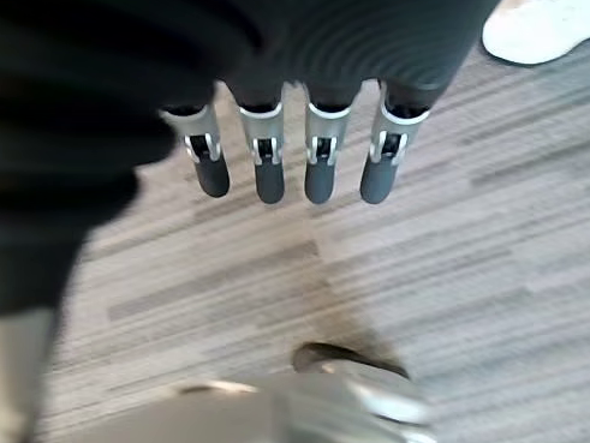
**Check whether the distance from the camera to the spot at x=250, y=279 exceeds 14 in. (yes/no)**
yes

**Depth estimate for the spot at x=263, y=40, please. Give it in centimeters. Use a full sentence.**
The distance from the camera to the spot at x=263, y=40 is 6.8 cm.

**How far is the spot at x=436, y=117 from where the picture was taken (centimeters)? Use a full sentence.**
The spot at x=436, y=117 has a depth from the camera of 58.0 cm.

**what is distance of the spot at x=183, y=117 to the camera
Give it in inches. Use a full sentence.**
From the lens, the spot at x=183, y=117 is about 5.4 in away.

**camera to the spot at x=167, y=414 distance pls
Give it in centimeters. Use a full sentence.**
The distance from the camera to the spot at x=167, y=414 is 13.3 cm.

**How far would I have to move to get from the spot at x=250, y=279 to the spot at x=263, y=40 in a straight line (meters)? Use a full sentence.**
The spot at x=250, y=279 and the spot at x=263, y=40 sit about 0.558 m from each other.

